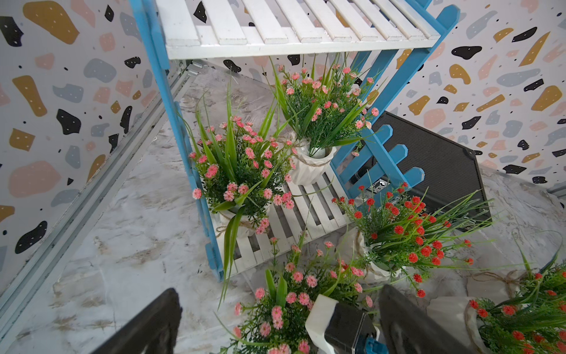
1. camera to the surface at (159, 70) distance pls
0.128 metres.
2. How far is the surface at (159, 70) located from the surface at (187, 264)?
0.268 metres.
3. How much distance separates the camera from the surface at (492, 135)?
0.530 metres.
